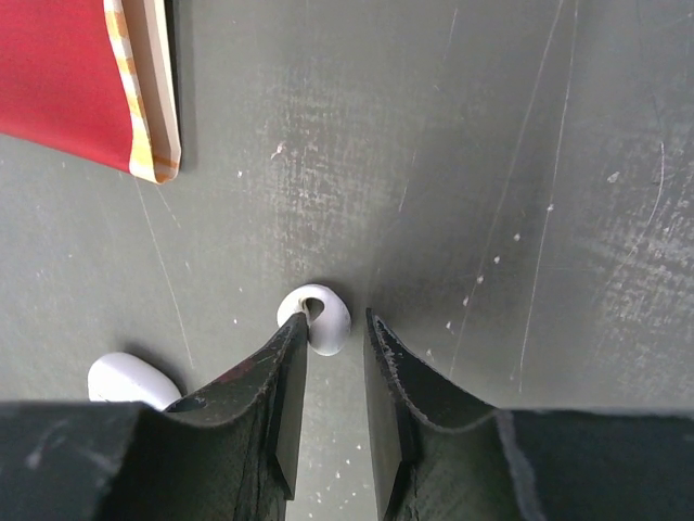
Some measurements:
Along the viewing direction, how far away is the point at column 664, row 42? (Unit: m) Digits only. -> 0.092
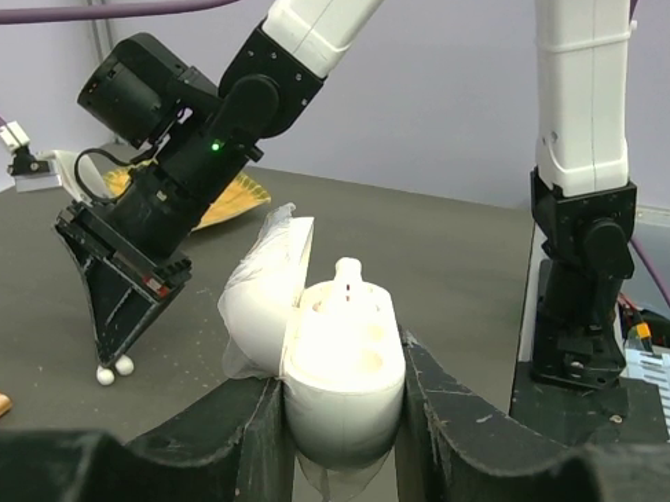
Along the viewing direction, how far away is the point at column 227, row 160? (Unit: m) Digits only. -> 0.397
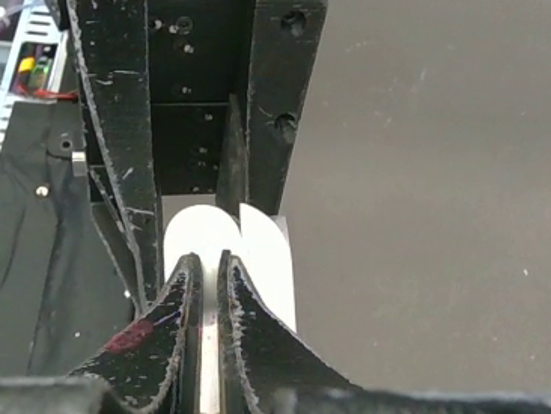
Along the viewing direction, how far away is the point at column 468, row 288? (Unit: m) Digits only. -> 0.447
